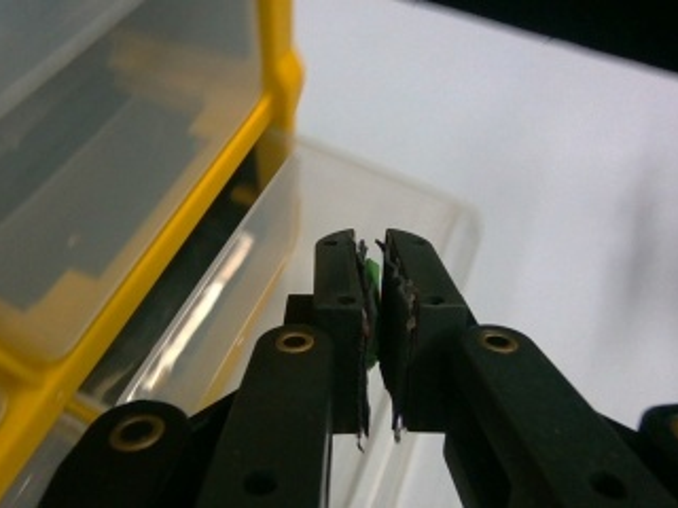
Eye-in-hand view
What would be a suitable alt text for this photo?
A black robotic gripper holds a small green item above an open clear drawer in a yellow-framed unit.
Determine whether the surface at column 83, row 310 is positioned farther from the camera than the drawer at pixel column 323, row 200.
Nope.
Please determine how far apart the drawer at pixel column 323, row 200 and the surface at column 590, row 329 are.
Straight line: 17.4 centimetres.
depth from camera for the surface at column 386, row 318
About 9.1 centimetres from the camera.
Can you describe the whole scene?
A black gripper reaches in from the bottom of the view, with a bit of something green between its jaws. Behind it, a clear plastic drawer sticks out from a storage unit with a yellow frame on the left. The rest of the background is a plain, pale surface with a dark area at the top right corner.
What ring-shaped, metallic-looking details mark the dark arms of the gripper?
Brass-coloured rings around holes
